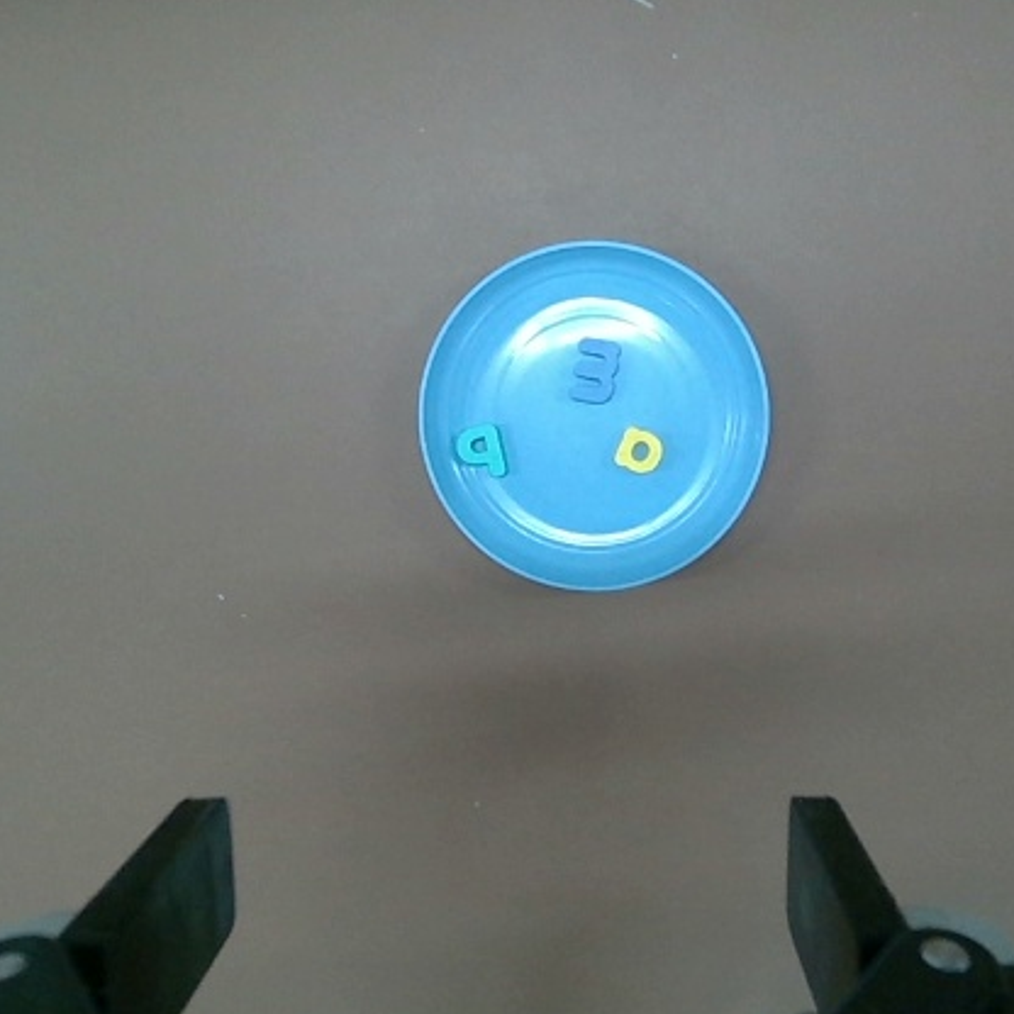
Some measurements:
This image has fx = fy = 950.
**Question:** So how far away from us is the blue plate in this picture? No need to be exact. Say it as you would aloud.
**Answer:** five hundred fifty-six millimetres

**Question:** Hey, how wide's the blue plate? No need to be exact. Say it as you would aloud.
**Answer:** two hundred millimetres

